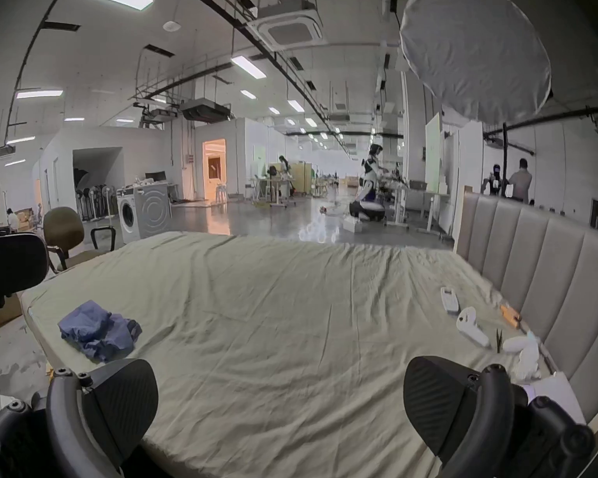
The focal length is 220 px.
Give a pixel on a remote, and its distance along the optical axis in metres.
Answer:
(449,298), 0.601 metres

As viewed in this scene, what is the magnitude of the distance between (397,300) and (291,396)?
17.71 inches

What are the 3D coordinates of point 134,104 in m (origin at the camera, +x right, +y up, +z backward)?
(-5.124, 4.506, -4.923)

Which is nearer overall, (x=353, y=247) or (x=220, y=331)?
(x=220, y=331)

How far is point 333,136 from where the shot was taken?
7.024 meters

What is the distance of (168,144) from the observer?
6717mm

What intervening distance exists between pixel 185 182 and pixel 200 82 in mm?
3697

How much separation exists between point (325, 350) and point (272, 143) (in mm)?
8027

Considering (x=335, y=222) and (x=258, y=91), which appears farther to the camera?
(x=258, y=91)

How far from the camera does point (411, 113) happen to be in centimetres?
490.3

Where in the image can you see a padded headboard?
(554, 271)

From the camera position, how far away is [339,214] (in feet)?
16.190

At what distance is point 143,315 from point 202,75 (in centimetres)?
602.3

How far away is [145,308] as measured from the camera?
1.729 ft

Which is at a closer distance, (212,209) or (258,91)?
(212,209)

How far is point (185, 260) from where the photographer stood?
2.949ft

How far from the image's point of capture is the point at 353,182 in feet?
22.373

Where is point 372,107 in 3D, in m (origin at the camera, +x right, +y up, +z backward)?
(2.711, 4.744, -6.870)

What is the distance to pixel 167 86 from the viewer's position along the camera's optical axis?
4.442m

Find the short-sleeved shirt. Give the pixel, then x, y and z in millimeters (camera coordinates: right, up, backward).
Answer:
(96,330), at (-483, -212, -345)
